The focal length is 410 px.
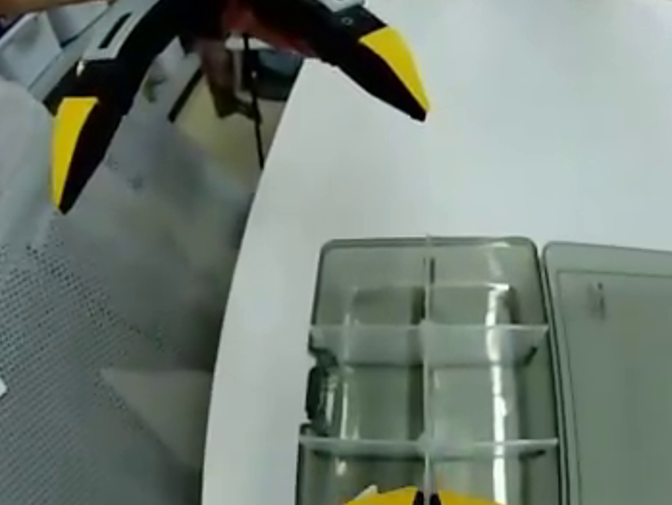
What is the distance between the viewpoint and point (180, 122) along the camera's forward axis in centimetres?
185.7

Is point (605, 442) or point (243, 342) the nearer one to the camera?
point (605, 442)

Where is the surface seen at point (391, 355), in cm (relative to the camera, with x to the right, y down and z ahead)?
(2.9, 5.5, 21.2)

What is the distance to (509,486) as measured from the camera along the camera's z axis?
0.551ft

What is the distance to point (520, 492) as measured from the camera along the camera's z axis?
0.539 feet

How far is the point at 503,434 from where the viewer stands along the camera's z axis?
0.184 metres

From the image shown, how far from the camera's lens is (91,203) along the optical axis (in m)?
0.230

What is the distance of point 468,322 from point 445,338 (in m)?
0.043

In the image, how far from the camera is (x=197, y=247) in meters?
0.292

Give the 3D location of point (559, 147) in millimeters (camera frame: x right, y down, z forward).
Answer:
(174, -91, 287)

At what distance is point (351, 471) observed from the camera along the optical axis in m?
0.194

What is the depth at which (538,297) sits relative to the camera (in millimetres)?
193

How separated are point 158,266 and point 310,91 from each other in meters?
0.232

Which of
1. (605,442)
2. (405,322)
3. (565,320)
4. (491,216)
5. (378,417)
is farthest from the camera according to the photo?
(491,216)

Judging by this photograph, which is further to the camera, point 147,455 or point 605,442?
point 147,455

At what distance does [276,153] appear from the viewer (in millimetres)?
349

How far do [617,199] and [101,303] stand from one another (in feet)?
1.190

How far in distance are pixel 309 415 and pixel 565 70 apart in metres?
0.401

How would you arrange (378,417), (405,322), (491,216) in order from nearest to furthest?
(378,417) → (405,322) → (491,216)

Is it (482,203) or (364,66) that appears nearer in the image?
(364,66)

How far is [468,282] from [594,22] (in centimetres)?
46.2

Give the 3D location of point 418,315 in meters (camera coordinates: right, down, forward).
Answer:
(0.048, 0.037, 0.233)

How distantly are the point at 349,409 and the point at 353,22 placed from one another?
0.651 feet
